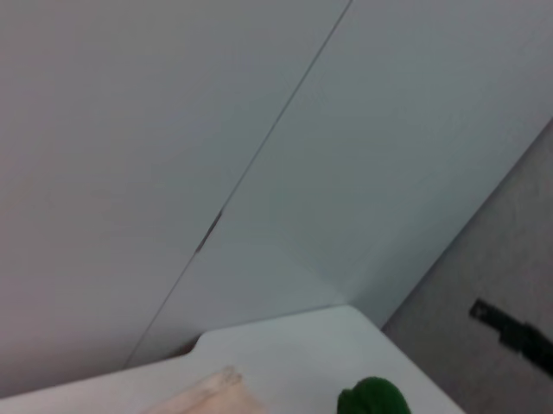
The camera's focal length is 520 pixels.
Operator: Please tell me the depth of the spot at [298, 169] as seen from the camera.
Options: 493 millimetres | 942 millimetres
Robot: 493 millimetres
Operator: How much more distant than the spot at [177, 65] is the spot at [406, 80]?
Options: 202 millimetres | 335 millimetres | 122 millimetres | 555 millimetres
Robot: 202 millimetres
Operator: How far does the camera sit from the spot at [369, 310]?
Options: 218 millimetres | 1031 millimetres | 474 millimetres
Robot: 1031 millimetres
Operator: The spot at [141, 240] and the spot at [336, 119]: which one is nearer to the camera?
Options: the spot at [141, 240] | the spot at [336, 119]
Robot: the spot at [141, 240]
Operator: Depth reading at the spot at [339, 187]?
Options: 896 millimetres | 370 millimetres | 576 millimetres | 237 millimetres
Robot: 576 millimetres
